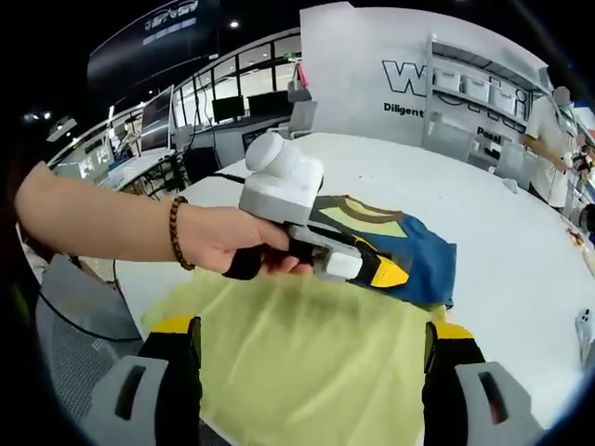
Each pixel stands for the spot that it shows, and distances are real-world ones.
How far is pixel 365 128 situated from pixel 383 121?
27.8 centimetres

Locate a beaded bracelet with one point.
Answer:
(174, 232)

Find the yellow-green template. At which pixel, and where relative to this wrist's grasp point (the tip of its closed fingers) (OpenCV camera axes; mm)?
[306, 358], offset (-13, 74, 45)

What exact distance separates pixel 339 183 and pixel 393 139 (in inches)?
92.65

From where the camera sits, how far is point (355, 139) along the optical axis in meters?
0.912

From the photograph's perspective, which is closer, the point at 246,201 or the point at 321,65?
the point at 246,201

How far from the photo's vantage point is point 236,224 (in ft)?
0.506

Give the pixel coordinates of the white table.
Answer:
[521, 232]

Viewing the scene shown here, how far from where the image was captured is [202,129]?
229.4cm

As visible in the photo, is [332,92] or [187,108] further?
[187,108]

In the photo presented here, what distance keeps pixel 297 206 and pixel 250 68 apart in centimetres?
457.6

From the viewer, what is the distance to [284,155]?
149 millimetres

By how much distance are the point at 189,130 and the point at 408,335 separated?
367.3cm

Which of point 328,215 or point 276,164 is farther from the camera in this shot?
point 328,215

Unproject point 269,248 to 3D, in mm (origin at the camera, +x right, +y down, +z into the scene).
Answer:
(-38, 15, 187)

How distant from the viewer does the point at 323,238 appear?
17.7 cm

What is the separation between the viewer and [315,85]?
2217 mm

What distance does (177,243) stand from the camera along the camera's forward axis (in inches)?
5.38

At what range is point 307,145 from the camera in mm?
829

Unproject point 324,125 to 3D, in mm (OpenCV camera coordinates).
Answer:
(245, -1569, 2569)
